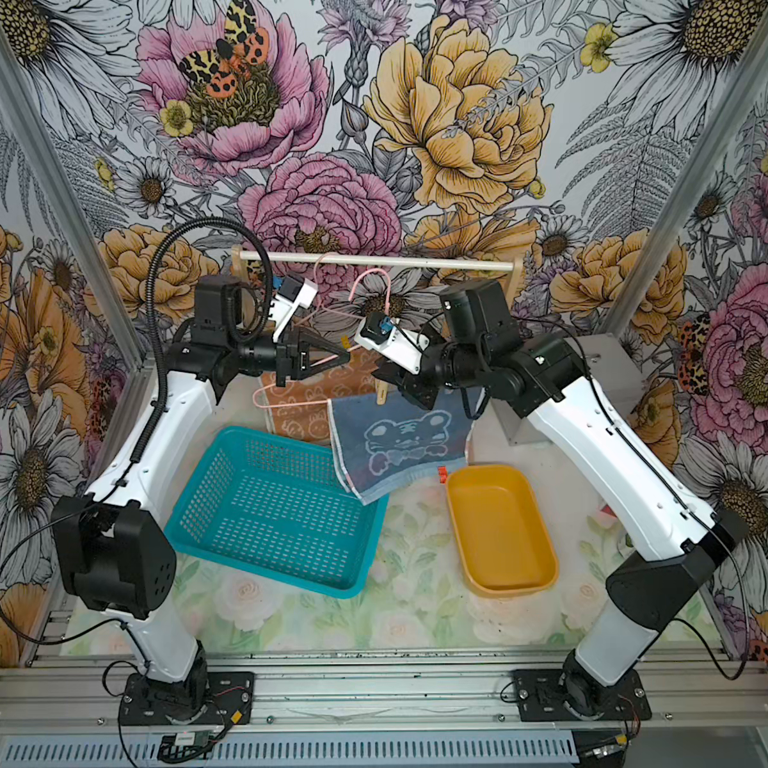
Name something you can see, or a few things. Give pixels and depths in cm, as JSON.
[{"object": "yellow plastic tray", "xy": [502, 532], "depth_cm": 91.5}]
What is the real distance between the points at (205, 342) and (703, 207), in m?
0.946
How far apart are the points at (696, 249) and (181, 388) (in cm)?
98.1
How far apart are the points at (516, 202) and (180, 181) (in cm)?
65.8
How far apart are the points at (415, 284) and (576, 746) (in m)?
0.893
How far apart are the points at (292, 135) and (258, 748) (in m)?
1.003
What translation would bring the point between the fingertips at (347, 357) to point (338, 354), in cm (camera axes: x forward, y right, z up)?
-0.7, -1.3, 0.3
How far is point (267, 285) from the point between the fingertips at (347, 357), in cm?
15.1
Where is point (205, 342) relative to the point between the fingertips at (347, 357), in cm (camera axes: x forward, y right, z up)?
-5.8, -18.8, 1.5
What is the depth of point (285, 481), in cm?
99.2
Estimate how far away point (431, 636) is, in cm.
81.6
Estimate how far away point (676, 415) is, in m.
0.997
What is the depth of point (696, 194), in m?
0.925
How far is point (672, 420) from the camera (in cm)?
100.4
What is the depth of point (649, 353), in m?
1.078
